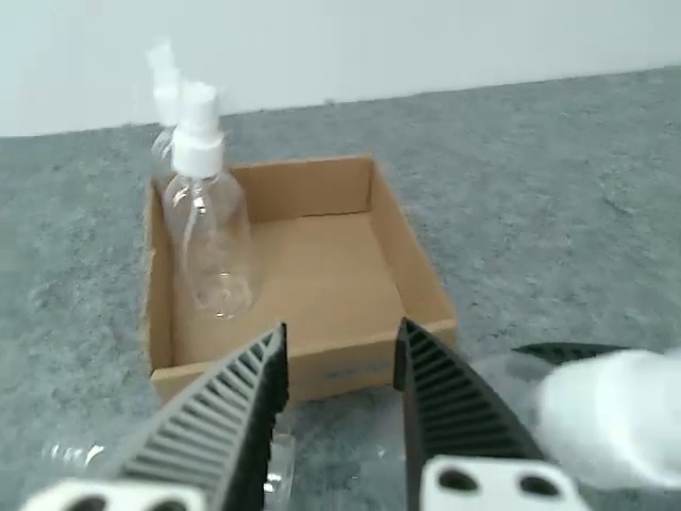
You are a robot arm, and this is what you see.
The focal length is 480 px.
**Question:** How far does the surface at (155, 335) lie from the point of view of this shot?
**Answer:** 24.6 centimetres, roughly.

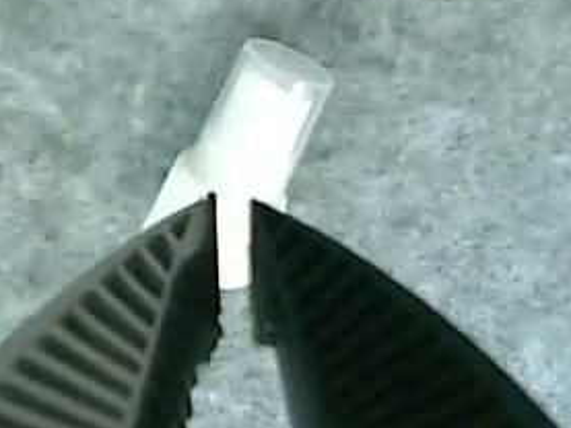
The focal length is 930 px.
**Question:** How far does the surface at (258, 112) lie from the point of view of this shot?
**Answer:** 16.8 centimetres, roughly.

